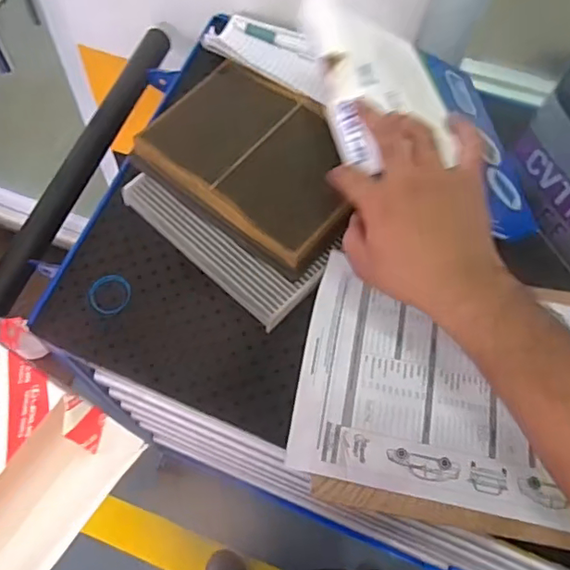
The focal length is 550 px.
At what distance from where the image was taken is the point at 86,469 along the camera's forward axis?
32.9 centimetres

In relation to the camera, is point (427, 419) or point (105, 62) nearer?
point (427, 419)

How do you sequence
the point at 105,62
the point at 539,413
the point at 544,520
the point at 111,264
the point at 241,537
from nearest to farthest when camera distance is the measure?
the point at 539,413 → the point at 544,520 → the point at 111,264 → the point at 105,62 → the point at 241,537

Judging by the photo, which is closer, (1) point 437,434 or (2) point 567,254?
(1) point 437,434

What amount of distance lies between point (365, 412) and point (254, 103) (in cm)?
33.0

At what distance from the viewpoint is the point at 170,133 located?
0.551m

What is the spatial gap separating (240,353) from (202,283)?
0.275 feet

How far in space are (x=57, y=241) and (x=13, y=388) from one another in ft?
1.062

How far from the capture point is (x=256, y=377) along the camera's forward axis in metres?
0.519

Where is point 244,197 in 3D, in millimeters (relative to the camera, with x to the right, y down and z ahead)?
(-42, -81, 524)

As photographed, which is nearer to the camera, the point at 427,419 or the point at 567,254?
the point at 427,419

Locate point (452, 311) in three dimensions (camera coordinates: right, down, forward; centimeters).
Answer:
(11.1, 2.0, 38.9)

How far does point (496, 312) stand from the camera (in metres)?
0.376

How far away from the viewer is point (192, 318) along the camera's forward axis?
538 millimetres

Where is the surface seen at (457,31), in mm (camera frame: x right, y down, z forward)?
(184, -274, 640)

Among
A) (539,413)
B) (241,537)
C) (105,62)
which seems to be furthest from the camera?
(241,537)

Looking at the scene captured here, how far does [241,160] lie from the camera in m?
0.541

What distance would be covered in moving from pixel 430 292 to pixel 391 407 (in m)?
0.152

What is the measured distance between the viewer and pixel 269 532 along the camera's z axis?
1305 millimetres

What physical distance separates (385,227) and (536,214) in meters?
0.266

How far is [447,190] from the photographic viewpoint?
1.330 ft

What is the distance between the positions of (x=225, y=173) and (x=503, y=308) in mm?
284

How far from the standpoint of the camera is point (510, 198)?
56.5cm
